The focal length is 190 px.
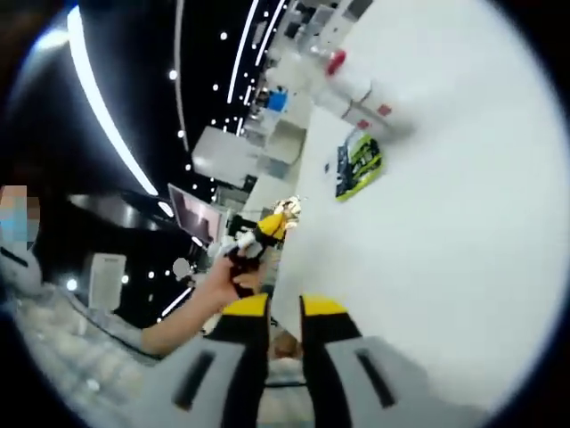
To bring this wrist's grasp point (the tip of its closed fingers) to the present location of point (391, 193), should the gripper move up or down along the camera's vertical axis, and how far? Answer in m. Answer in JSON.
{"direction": "up", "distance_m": 0.079}

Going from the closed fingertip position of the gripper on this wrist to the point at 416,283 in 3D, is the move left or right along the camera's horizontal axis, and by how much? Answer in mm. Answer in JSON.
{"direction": "right", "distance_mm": 111}

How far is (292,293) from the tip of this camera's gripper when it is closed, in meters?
0.29

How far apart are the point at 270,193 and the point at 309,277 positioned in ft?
5.89

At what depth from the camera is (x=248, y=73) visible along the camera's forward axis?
4792mm

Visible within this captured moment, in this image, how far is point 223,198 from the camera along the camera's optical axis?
18.713 feet

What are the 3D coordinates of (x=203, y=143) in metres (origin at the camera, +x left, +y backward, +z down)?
(2.128, -4.273, -1.809)

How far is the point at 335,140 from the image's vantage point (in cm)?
42.2

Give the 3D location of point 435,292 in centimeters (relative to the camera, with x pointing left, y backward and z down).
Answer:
(-12.8, -11.0, 6.9)

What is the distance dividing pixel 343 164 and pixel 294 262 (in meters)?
0.25

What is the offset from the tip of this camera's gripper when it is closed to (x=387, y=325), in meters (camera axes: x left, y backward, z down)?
(-0.093, -0.016, 0.060)

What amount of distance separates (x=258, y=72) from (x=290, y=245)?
21.692 ft

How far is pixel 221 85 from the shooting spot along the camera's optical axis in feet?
13.20

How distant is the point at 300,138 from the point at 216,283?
12.343 ft

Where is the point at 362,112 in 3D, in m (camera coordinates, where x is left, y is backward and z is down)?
(-0.096, -0.194, -0.124)

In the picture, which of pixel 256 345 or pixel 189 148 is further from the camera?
pixel 189 148

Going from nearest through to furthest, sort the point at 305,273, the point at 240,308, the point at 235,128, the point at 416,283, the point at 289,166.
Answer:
1. the point at 240,308
2. the point at 416,283
3. the point at 305,273
4. the point at 289,166
5. the point at 235,128

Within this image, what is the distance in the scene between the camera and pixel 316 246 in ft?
1.18

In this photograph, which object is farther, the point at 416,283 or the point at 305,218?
the point at 305,218

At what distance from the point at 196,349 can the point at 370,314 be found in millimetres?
190

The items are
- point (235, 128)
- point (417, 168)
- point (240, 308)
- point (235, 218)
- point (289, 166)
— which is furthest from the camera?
point (235, 128)

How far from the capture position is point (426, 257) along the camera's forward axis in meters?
0.13

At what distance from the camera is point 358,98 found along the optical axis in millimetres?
170

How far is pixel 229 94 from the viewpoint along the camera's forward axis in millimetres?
4652

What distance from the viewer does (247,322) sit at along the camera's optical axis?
7.7 centimetres

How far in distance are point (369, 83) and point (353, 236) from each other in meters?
0.21

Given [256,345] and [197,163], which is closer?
[256,345]
